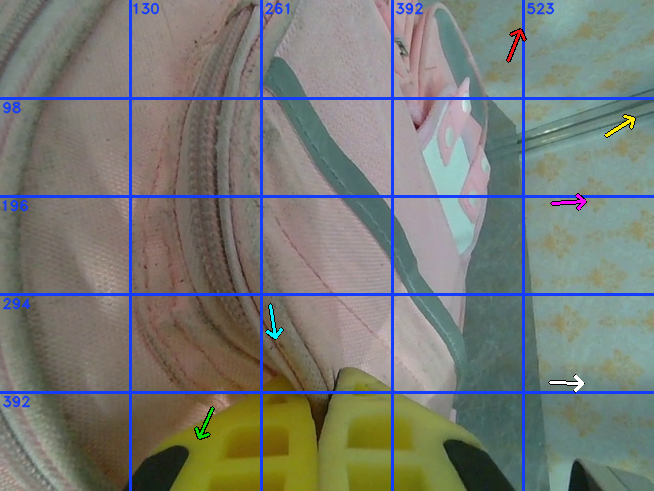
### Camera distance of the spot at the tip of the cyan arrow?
Looking through the camera, the spot at the tip of the cyan arrow is about 78 mm away.

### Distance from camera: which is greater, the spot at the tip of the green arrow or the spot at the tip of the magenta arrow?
Ranking the spot at the tip of the green arrow and the spot at the tip of the magenta arrow by depth, the farther comes out as the spot at the tip of the magenta arrow.

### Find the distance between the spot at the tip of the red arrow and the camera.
In this image, the depth of the spot at the tip of the red arrow is roughly 521 mm.

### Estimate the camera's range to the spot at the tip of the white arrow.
Seen from the camera, the spot at the tip of the white arrow lies at a depth of 634 mm.

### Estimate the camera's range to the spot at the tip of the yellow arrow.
The depth of the spot at the tip of the yellow arrow is 643 mm.

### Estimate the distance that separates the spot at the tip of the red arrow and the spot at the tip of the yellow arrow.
The distance separating the spot at the tip of the red arrow and the spot at the tip of the yellow arrow is roughly 282 mm.

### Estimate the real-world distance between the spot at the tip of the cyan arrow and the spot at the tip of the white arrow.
The spot at the tip of the cyan arrow and the spot at the tip of the white arrow sit about 728 mm from each other.

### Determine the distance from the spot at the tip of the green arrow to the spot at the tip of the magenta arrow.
The vector from the spot at the tip of the green arrow to the spot at the tip of the magenta arrow has a length of 787 mm.

